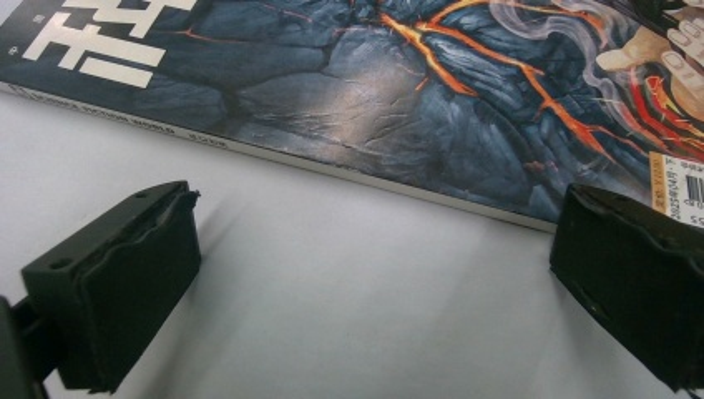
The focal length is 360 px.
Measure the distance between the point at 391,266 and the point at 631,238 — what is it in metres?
0.051

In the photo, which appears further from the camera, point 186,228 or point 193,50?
point 193,50

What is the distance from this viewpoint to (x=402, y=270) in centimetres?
9.4

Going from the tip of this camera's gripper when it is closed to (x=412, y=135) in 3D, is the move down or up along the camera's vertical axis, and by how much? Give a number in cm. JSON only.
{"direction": "up", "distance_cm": 1.9}

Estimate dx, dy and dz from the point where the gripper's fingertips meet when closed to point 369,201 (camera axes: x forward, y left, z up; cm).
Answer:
(-1.9, 0.5, 0.1)

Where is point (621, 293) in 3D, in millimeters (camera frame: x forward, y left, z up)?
(67, -50, -17)

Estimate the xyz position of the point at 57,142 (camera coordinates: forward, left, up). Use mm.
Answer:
(97, 80, 16)

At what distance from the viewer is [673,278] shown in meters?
0.057

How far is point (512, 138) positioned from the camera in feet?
0.314

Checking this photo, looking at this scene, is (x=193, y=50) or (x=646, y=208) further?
(x=193, y=50)

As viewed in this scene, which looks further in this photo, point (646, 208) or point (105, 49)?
point (105, 49)

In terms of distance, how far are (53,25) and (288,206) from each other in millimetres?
90

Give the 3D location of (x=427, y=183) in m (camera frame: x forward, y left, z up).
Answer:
(0.089, -0.019, 0.004)

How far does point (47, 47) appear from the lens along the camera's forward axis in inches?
4.08

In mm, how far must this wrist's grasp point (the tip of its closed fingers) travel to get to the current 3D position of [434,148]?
26

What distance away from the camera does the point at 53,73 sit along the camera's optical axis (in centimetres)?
10.2

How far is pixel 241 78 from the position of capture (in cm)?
10.1

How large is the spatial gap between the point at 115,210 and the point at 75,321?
24 millimetres

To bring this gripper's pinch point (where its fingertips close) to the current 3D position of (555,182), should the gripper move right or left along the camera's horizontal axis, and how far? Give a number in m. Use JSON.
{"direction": "right", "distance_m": 0.041}

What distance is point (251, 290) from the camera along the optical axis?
92 millimetres

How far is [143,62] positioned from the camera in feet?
0.336

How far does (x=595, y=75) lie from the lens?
0.103 metres

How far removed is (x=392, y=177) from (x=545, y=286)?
4.4cm

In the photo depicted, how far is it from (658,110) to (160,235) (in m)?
0.131
